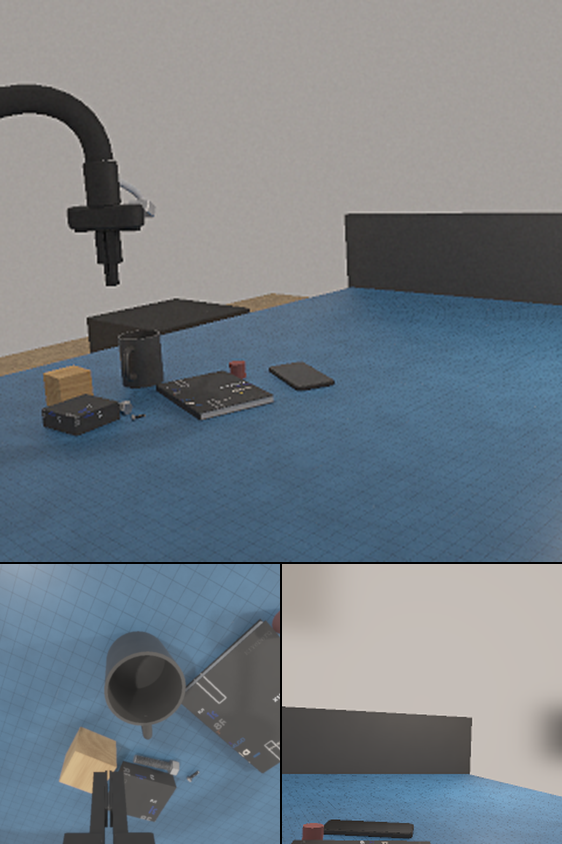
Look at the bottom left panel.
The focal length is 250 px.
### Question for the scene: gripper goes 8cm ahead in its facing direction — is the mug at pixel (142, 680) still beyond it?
yes

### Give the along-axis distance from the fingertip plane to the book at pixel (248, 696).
15.9cm

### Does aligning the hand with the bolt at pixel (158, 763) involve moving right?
yes

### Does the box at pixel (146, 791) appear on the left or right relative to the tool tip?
right

